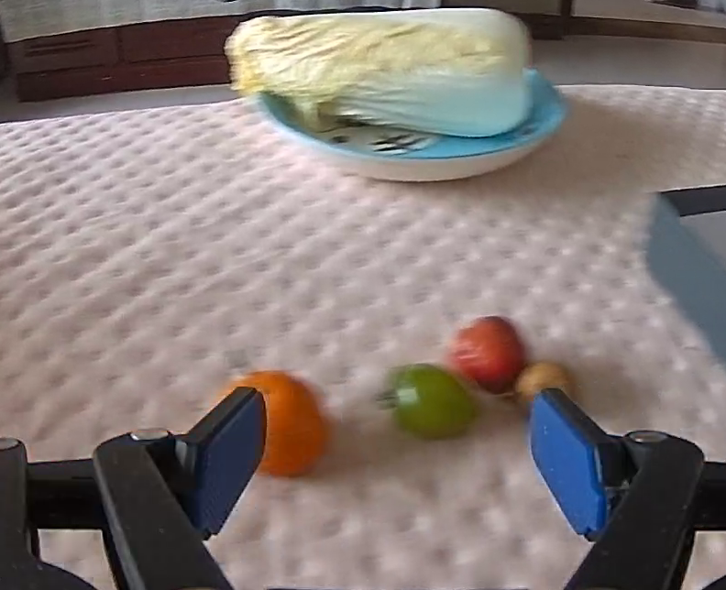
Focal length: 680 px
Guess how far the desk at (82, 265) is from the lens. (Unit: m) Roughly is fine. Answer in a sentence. The desk at (82, 265) lies at roughly 0.34 m from the camera.
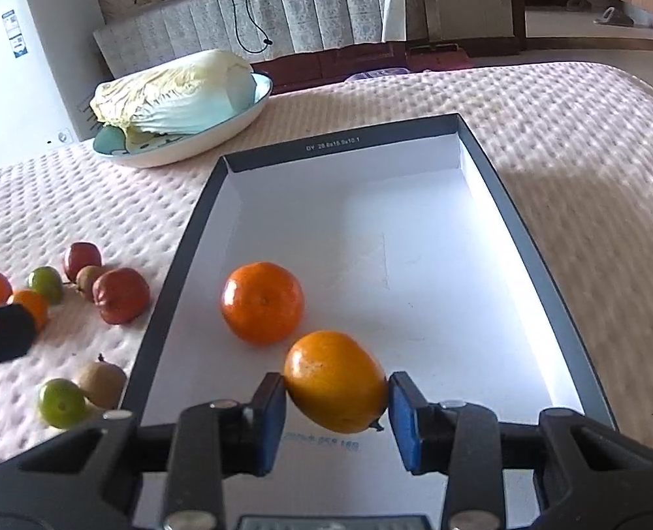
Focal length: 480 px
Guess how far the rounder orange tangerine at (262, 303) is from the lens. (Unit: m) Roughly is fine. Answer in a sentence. The rounder orange tangerine at (262, 303) lies at roughly 0.22 m from the camera.
